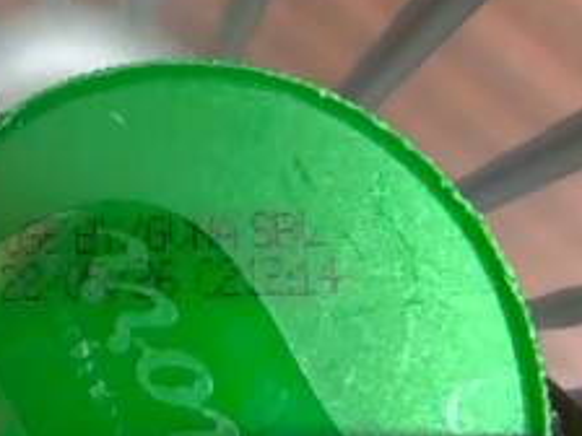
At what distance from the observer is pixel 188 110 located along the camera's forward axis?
0.077m

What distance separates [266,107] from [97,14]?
0.188 meters

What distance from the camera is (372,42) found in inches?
7.28

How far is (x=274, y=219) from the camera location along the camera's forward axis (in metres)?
0.077

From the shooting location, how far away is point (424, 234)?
0.261 ft

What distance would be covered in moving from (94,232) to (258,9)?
0.465ft

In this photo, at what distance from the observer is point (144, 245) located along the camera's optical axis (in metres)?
0.074

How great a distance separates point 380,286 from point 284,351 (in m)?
0.010

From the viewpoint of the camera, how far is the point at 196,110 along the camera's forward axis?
7.7 cm

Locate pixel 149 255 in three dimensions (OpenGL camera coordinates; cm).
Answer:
(-1.3, -0.3, -7.4)

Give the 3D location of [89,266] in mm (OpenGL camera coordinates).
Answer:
(-18, -4, -73)

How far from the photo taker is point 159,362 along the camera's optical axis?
73 millimetres

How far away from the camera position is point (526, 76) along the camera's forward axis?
0.161 m

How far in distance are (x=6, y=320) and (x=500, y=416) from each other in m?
0.043

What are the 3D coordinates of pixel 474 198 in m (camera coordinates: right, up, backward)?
(0.042, 0.005, -0.209)

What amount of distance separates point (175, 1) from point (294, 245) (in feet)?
0.549

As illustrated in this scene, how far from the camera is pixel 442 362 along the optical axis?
0.078 metres
